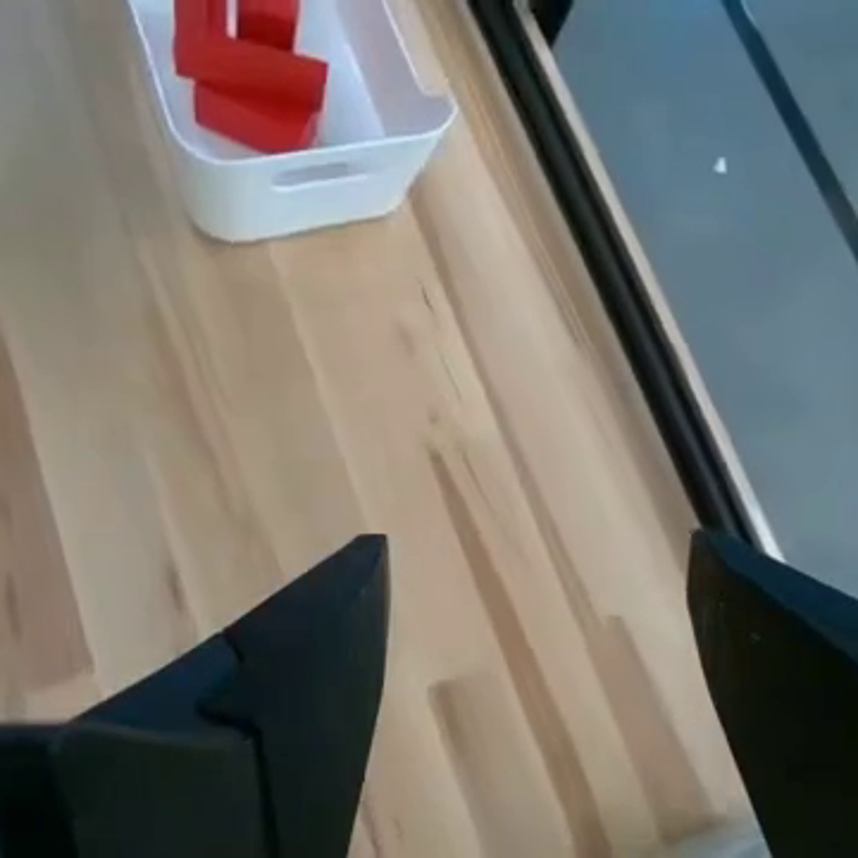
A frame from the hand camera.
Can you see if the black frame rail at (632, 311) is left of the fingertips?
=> No
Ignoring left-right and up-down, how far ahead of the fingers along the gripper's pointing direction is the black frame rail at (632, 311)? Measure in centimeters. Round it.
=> 37 centimeters
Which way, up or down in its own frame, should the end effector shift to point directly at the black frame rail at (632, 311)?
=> Down
